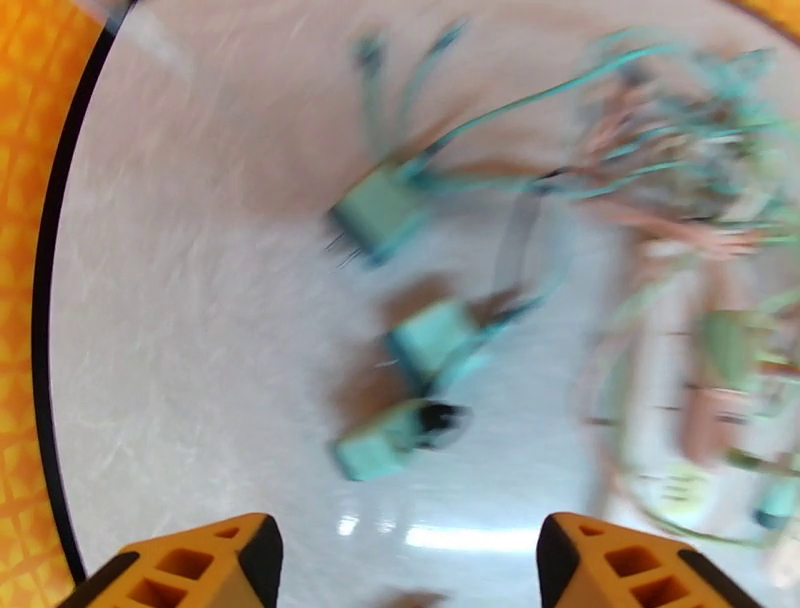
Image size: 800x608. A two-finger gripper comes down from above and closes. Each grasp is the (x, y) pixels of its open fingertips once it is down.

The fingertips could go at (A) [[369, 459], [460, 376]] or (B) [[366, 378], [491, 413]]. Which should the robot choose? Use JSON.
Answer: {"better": "B", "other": "too_narrow"}

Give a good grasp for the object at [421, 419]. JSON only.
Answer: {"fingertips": [[383, 381], [472, 419]]}

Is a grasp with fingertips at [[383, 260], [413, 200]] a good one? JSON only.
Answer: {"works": false, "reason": "too_narrow"}

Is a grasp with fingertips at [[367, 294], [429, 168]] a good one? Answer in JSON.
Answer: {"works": true}

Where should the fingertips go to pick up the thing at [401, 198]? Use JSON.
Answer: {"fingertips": [[341, 257], [425, 184]]}

